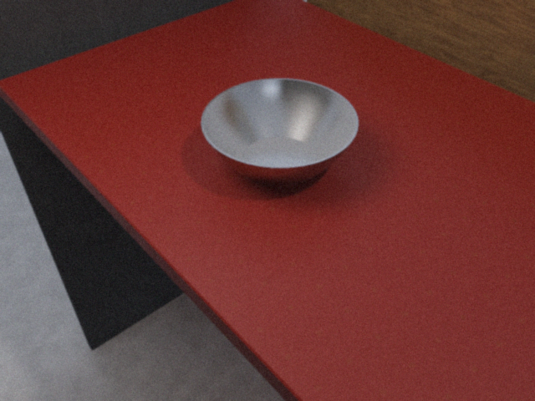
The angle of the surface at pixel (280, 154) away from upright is 90°.
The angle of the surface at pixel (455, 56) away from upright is 0°.
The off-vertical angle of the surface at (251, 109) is 34°.
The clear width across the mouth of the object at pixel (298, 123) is 19.2 centimetres.
